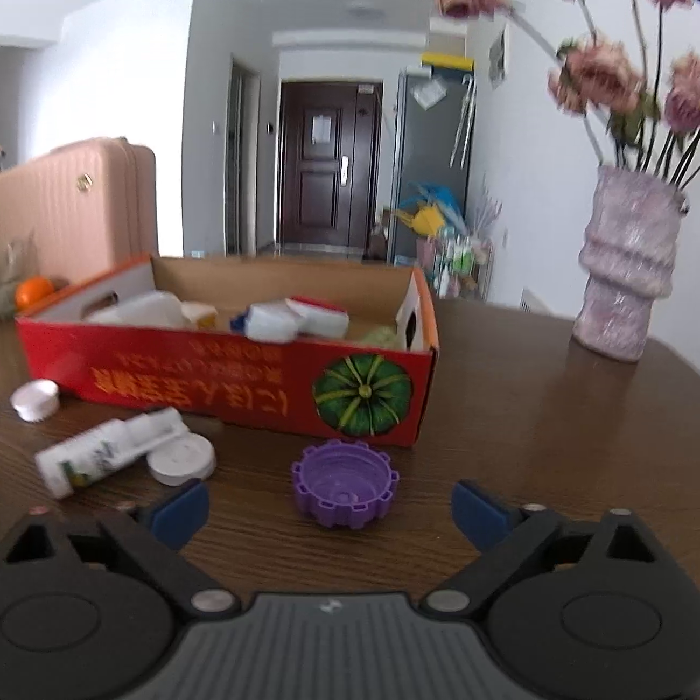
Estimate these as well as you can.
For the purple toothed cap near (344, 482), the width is 5.3 centimetres.
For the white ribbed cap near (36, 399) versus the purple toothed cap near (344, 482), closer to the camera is the purple toothed cap.
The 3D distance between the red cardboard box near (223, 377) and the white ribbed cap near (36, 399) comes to 16.6 centimetres.
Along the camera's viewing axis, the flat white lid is 22.2 centimetres out.
